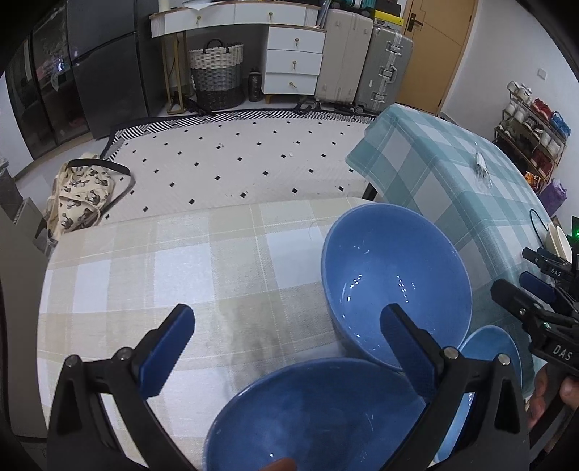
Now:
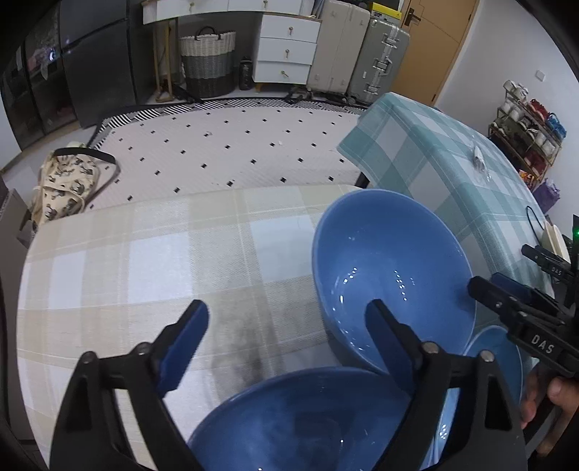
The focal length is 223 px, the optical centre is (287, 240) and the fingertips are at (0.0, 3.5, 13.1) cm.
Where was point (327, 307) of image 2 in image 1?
[335, 310]
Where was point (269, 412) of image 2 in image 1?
[280, 402]
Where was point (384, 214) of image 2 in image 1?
[387, 225]
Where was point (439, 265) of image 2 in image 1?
[439, 270]
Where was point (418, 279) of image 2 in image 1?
[420, 284]
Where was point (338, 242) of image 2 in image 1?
[346, 252]
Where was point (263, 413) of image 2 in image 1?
[275, 403]
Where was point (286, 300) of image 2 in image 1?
[299, 304]
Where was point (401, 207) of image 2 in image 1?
[404, 220]
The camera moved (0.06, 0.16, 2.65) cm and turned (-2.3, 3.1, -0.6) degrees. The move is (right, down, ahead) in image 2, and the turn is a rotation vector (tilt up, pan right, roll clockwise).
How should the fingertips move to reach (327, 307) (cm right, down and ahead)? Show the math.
Match in image 1: (335, 310)
Lens distortion: too large to triangulate
Depth by eye ≈ 12.7 cm
Right of the camera ≈ 2.4 cm
Down from the camera ≈ 4.0 cm
From the fingertips = (right, down, depth) − fingertips = (2.4, 4.0, 12.7) − (0.0, 3.5, 13.1) = (2.4, 0.5, -0.4) cm
Between the fingers? maybe
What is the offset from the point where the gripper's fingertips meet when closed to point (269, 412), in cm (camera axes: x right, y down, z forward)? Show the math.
Match in image 1: (280, 402)
Lens distortion: too large to triangulate
Depth by eye ≈ 11.9 cm
Right of the camera ≈ -1.2 cm
Down from the camera ≈ 11.9 cm
From the fingertips = (right, down, depth) − fingertips = (-1.2, 11.9, 11.9) − (0.0, 3.5, 13.1) = (-1.2, 8.4, -1.2) cm
Between the fingers? no
